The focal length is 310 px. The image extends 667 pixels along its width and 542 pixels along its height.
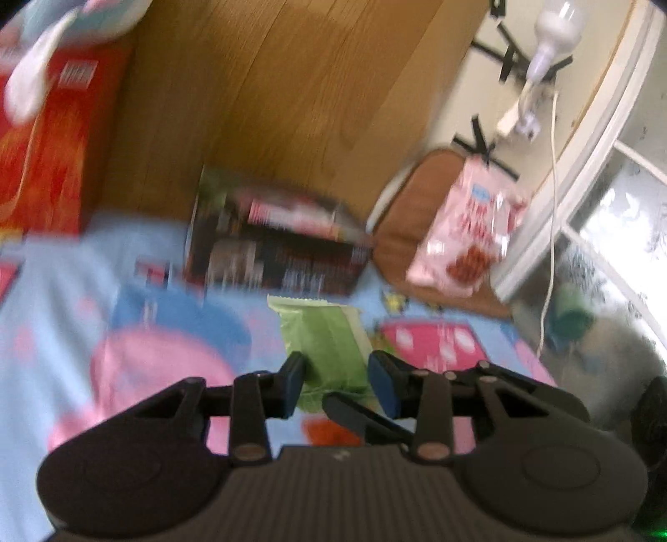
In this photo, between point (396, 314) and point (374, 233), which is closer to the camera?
point (396, 314)

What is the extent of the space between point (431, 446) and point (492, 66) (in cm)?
54.9

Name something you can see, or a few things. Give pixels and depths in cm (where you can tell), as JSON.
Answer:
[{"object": "dark box", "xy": [275, 259], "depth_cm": 29.8}, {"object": "pink snack bag", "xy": [467, 238], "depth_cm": 46.3}, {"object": "brown cushion", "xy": [417, 200], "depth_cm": 49.3}, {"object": "green snack packet", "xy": [329, 346]}]

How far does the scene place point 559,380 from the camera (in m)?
0.574

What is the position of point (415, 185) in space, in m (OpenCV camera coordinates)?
(0.120, -0.162, 0.475)

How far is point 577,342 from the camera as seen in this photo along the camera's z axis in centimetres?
55.2

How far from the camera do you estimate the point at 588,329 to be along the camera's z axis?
534 mm

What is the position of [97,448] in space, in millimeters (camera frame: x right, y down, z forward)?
(-57, 38, 48)

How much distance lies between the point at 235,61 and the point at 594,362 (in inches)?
33.68

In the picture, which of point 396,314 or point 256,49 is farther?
point 396,314

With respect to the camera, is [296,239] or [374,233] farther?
[374,233]

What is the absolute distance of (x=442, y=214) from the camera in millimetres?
468

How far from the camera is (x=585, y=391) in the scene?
0.528 meters

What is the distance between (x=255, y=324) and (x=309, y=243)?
0.094 metres

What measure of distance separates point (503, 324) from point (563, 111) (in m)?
0.498

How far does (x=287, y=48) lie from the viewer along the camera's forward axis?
27.5 centimetres

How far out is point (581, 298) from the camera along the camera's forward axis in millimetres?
553

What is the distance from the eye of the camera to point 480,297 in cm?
58.2
